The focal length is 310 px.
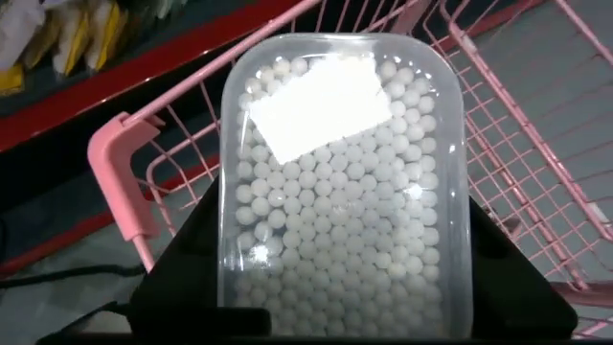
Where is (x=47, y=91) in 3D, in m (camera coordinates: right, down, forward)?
(-0.391, -0.128, 0.494)

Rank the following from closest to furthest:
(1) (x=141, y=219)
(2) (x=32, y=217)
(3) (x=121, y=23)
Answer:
(1) (x=141, y=219) → (3) (x=121, y=23) → (2) (x=32, y=217)

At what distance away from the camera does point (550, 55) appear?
1071 millimetres

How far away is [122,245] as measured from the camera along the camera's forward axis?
2.970 ft

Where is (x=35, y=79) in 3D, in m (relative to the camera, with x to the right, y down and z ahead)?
(-0.405, -0.146, 0.490)

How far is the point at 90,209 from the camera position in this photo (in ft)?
2.85

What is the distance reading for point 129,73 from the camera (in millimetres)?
511

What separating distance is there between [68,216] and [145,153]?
10.07 inches

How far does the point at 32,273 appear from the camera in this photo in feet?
2.93

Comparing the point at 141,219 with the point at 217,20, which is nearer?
the point at 141,219

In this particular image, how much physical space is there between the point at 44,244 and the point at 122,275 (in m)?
0.21

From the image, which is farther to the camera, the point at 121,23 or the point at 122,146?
the point at 121,23

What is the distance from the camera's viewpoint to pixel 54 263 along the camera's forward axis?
894 mm

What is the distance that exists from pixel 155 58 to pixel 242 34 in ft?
0.48

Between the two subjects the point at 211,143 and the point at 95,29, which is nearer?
the point at 95,29

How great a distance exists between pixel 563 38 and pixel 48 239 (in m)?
1.72

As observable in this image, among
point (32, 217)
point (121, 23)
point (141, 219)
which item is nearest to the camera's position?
point (141, 219)

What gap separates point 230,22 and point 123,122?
35.8cm

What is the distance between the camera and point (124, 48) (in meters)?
0.48

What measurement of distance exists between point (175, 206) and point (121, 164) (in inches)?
30.17

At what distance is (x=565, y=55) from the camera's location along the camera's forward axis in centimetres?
107.0

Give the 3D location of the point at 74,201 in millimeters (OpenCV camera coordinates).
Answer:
(-616, 77, 870)

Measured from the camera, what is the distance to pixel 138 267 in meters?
0.88
